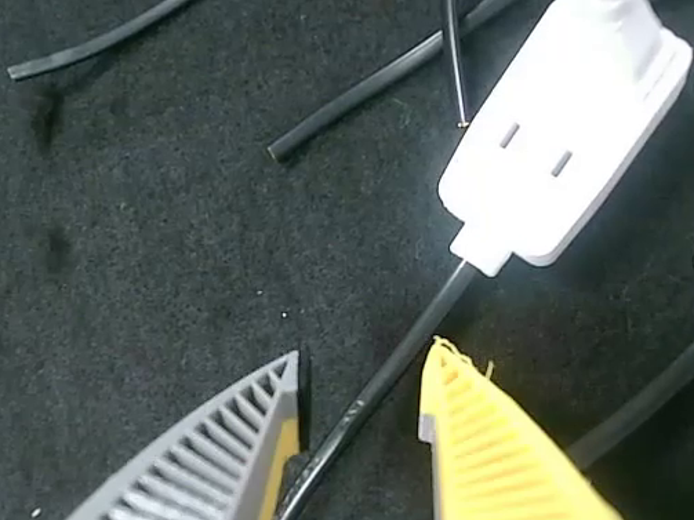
Based on this photo, what's the distance between the point at 51,200 and the point at 185,137? Report lengths in centimetres. Just the number.
Answer:
4.8
Work out how far the point at 185,137 is from the camera's viewpoint. Report lengths in centimetres. Just the number.
Answer:
17.9
Is the white socket seen at 566,134 further back in the scene than the cloth seen at 73,250?
Answer:
no
depth from camera for the point at 489,302
Report lengths in centimetres. Just the number.
Answer:
14.5
